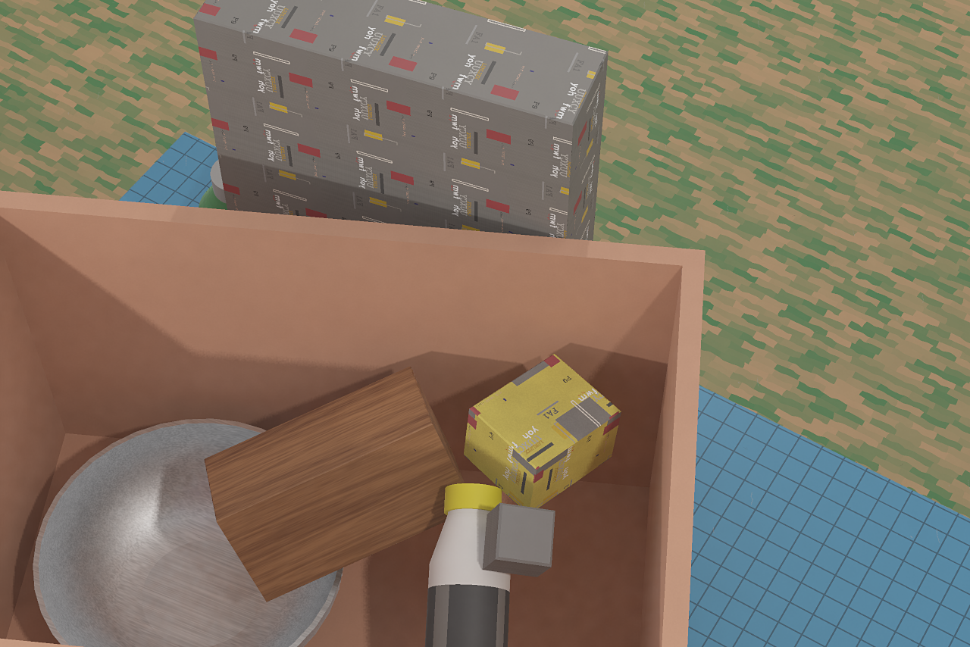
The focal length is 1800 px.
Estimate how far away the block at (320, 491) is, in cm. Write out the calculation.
Actual size ≈ 12.5 cm
Opposite edges: (225, 535), (444, 436)
Size in pixels = sqrt((444 - 225)^2 + (535 - 436)^2) = 240 px
Depth = focal length * actual size / size in pixels = 1800 * 12.5 / 240 = 93.8 cm
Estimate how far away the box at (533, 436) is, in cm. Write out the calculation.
Actual size ≈ 7.3 cm
Opposite edges: (483, 472), (598, 391)
Size in pixels = sqrt((598 - 483)^2 + (472 - 391)^2) = 141 px
Depth = focal length * actual size / size in pixels = 1800 * 7.3 / 141 = 93.2 cm
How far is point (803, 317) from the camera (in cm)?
191.5
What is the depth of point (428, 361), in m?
0.996
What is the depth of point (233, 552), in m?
1.048
